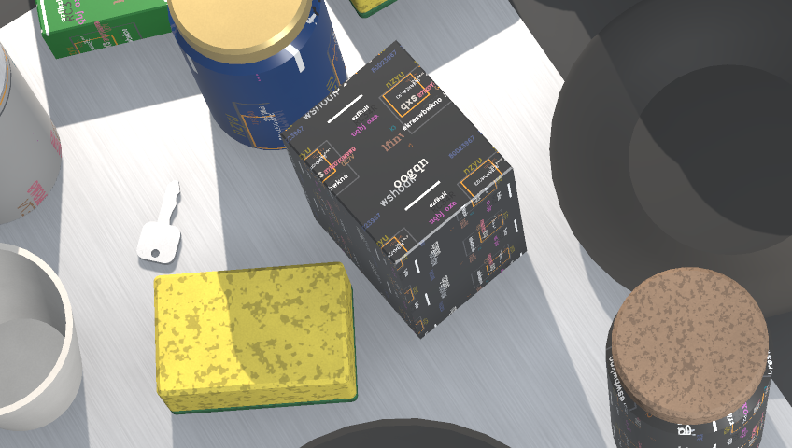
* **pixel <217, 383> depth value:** 1.19 metres
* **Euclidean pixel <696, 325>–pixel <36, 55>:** 0.38 metres
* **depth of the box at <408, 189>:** 1.12 metres
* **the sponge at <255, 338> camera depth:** 1.20 metres
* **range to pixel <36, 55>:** 1.29 metres
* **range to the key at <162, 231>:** 1.25 metres
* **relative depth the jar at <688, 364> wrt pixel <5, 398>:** -0.17 metres
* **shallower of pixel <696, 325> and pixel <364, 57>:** pixel <696, 325>
